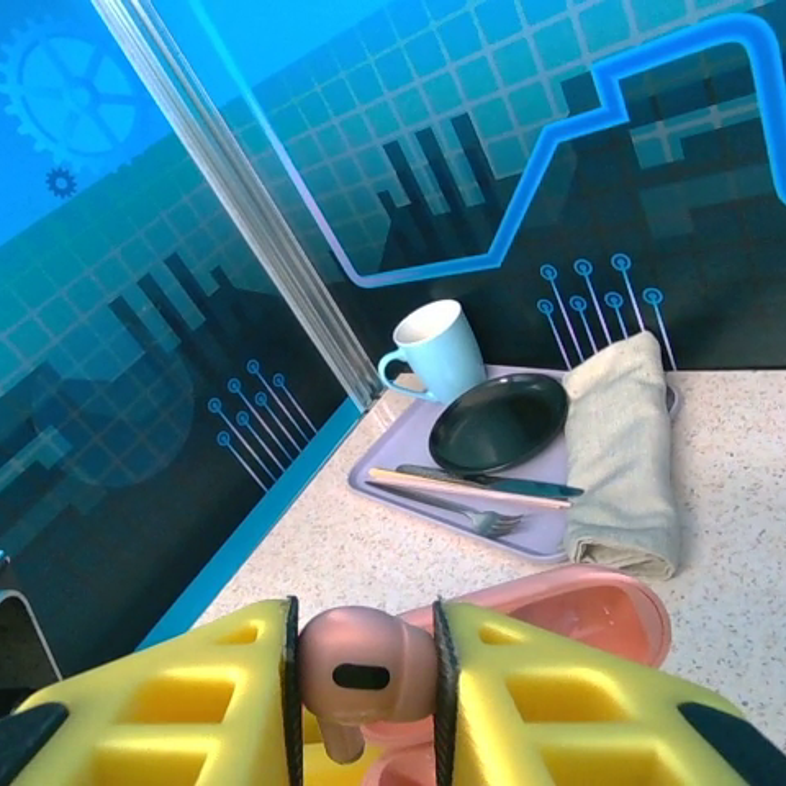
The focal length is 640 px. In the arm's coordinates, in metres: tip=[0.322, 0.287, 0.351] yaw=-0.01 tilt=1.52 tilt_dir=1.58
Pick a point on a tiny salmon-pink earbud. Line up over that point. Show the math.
Tiny salmon-pink earbud: pixel (365, 662)
Where the gripper would land: (368, 637)
Gap right in the image: about 0.002 m
Gap up in the image: about -0.009 m
Image right, in the arm's axes = (cos(yaw), sin(yaw)) = (cos(-0.01), sin(-0.01)) = (1.000, -0.010)
Image up, in the arm's axes = (-sin(yaw), cos(yaw)) = (0.010, 1.000)
Move = gap right * image right + gap up * image up = 0.002 * (1.000, -0.010) + (-0.009) * (0.010, 1.000) = (0.002, -0.009) m
Target = tip + move = (0.322, 0.287) + (0.002, -0.009) = (0.324, 0.278) m
Distance to move = sqrt(0.002^2 + (-0.009)^2) = 0.009 m
Lined up before the move (within 0.02 m)? 0.009 < 0.02, so yes
